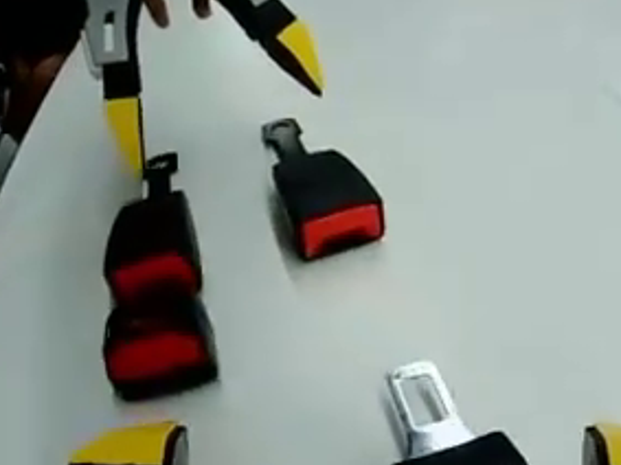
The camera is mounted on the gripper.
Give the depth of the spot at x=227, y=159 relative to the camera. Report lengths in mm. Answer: ~342 millimeters
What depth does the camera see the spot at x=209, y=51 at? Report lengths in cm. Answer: ~55.1 centimeters
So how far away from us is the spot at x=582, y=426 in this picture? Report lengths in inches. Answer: ~6.1 inches
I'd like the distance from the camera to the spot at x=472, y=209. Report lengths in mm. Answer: ~266 millimeters
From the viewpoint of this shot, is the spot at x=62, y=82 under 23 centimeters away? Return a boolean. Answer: false
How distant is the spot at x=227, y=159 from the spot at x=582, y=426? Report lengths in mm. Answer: ~288 millimeters
